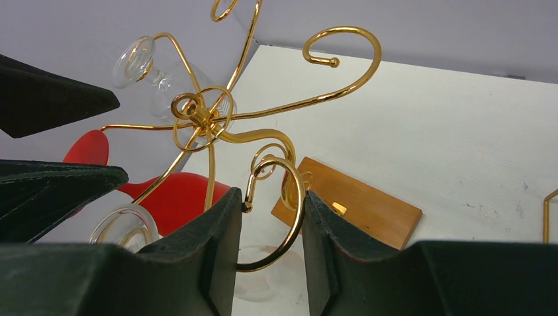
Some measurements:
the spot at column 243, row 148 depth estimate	63.5 centimetres
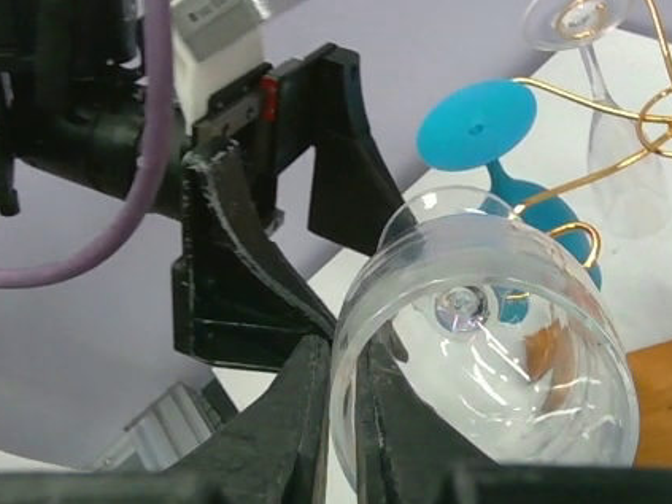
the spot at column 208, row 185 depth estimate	25.9 centimetres
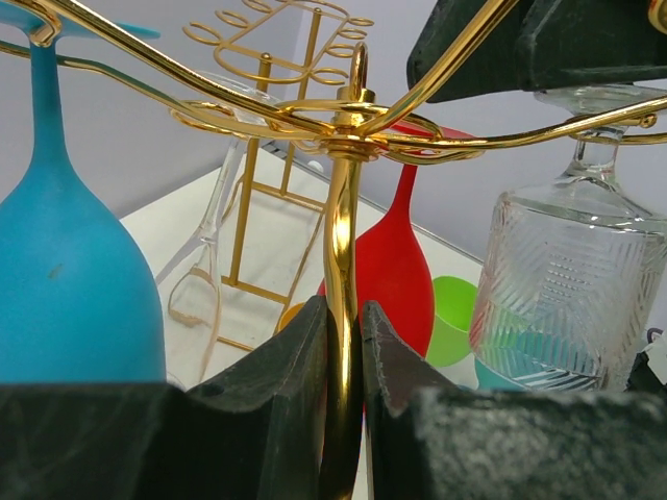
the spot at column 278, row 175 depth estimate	89.0 centimetres
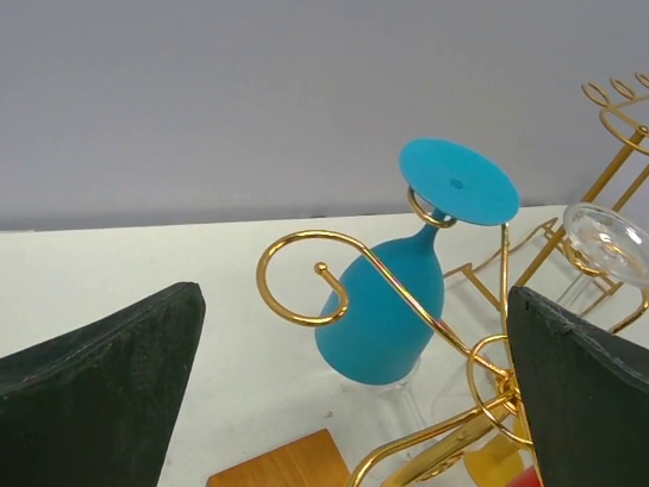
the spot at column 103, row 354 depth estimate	9.9 centimetres
